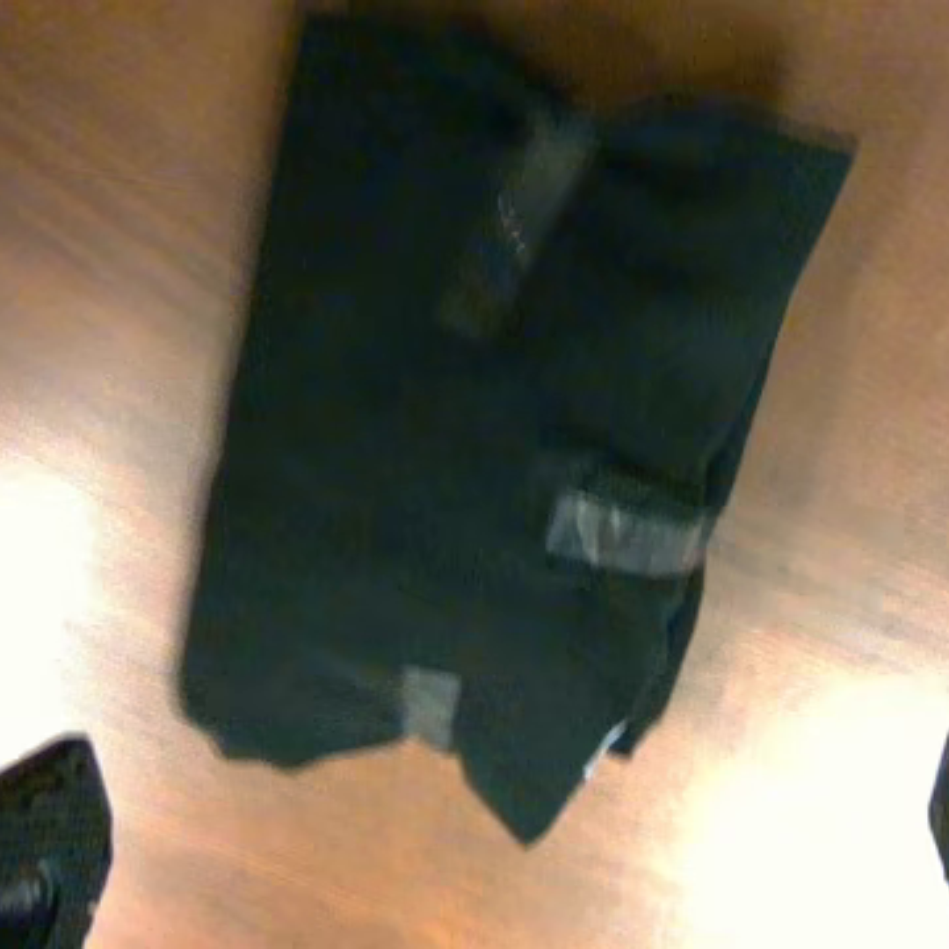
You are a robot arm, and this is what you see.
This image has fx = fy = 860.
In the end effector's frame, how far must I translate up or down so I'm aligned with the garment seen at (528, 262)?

up: 0.031 metres

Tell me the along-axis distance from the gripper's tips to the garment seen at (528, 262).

0.122 metres

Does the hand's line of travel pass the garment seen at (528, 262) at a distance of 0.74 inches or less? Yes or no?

no

